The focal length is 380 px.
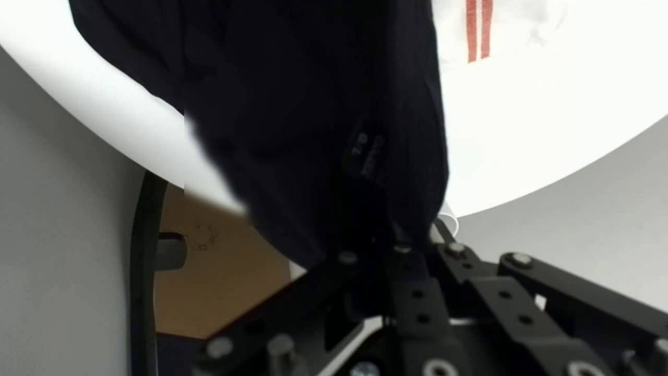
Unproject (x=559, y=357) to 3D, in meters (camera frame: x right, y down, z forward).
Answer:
(0.044, 0.033, 0.075)

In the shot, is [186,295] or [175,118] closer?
[175,118]

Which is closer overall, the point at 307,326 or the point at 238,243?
the point at 307,326

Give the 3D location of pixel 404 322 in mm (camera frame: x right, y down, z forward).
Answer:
(16, 31, 88)

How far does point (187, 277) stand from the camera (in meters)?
1.20

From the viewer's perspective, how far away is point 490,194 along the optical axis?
0.62 meters

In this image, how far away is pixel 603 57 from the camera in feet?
1.55

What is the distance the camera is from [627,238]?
28.56 inches

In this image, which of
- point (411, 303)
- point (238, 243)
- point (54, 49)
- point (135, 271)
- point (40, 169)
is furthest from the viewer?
point (238, 243)

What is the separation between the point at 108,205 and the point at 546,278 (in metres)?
0.53

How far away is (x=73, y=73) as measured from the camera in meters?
0.38

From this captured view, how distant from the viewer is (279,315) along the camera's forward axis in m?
0.10

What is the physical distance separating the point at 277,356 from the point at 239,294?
129.2 cm

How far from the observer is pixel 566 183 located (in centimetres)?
84.2

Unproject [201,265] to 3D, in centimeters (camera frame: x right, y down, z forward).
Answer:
(-43.7, 25.7, 126.8)

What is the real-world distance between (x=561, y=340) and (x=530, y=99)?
0.49 meters

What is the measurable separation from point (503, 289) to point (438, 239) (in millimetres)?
40

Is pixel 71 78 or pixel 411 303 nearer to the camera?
pixel 411 303

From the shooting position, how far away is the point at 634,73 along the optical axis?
1.645ft

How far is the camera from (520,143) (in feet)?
1.82

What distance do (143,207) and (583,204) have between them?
836 mm

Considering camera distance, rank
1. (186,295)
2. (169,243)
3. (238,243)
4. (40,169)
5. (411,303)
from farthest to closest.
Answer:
(238,243), (186,295), (169,243), (40,169), (411,303)

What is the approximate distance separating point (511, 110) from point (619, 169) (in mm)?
439
